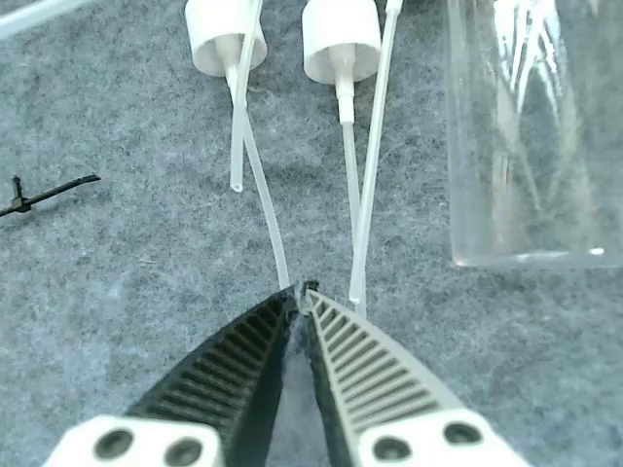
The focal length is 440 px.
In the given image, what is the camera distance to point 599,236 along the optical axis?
11.9 centimetres

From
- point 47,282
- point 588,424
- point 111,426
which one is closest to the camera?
point 111,426

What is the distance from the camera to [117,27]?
0.16 meters

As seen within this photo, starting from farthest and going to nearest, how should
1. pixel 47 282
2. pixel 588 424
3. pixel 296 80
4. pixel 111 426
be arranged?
pixel 47 282, pixel 296 80, pixel 588 424, pixel 111 426

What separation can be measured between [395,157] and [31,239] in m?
0.14

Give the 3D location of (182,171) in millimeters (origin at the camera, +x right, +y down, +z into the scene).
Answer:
(-44, -21, 150)

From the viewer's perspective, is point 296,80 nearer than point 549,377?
No

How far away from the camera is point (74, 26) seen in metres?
0.16

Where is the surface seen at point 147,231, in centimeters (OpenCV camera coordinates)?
(-5.7, -0.1, 15.3)

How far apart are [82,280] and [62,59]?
0.08 metres

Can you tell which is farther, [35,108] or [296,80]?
[35,108]

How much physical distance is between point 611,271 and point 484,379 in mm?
45

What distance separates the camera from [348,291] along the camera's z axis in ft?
0.44

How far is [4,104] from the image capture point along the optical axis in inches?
6.75

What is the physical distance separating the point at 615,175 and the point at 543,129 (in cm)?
2.2

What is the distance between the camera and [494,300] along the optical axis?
0.12 m

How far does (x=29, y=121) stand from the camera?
0.17m

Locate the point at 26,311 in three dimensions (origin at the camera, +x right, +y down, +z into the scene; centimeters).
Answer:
(-10.6, 2.9, 16.4)

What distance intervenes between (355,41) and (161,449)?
10.6 cm

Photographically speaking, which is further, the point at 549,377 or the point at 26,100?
the point at 26,100

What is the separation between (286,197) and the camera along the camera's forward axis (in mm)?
140

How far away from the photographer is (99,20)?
0.16 m

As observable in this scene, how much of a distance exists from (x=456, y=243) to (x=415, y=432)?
68 mm
